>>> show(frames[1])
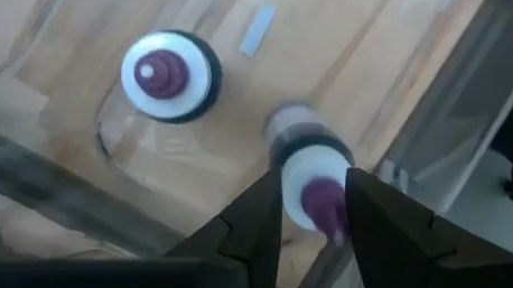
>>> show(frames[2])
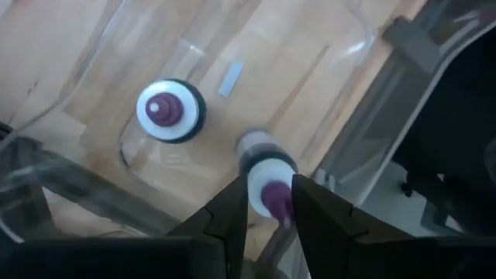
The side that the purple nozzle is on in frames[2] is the left.
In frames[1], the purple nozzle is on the left.
